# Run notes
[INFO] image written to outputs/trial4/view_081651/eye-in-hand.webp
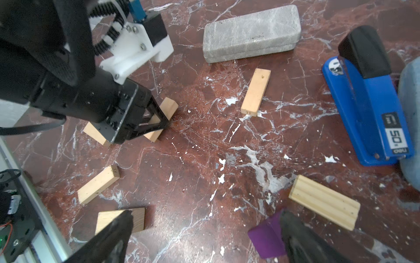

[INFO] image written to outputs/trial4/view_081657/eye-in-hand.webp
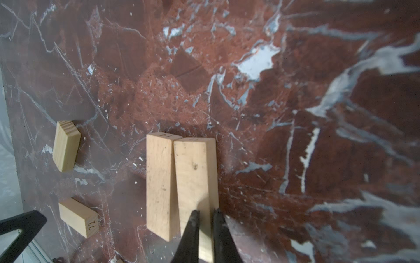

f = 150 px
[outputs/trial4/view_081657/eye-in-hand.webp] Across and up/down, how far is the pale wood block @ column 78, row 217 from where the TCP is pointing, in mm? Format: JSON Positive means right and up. {"right_mm": -158, "up_mm": -87}
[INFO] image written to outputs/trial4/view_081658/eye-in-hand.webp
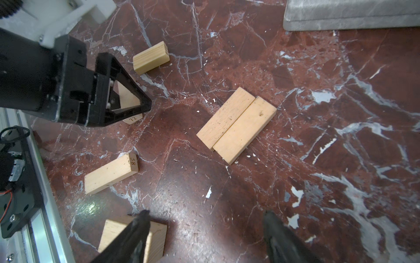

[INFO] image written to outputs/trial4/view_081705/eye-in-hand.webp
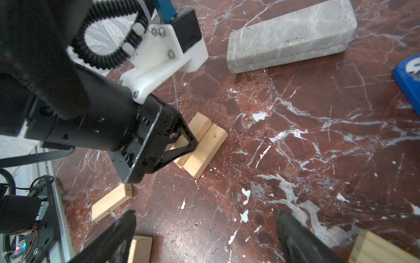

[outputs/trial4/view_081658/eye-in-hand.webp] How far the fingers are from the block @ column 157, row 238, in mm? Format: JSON {"value_mm": 89}
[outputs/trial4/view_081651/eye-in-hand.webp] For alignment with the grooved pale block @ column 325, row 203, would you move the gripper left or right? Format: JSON {"value": "right"}
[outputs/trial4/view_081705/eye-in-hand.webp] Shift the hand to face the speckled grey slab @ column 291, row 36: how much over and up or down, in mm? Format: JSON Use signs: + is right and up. {"right_mm": 123, "up_mm": 106}
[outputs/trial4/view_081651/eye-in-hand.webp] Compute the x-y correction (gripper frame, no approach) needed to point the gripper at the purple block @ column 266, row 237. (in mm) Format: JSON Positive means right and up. {"right_mm": 70, "up_mm": -83}
